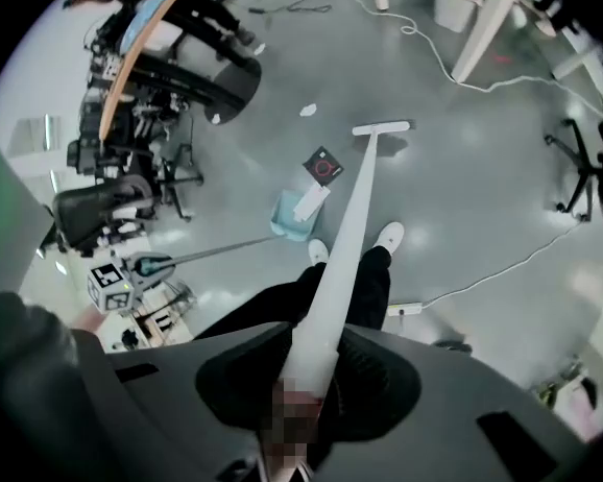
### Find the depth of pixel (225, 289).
1346 millimeters or so.

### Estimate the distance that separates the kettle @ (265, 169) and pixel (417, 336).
The camera can't see the kettle from here.

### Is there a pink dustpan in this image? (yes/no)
no

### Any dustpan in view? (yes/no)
yes

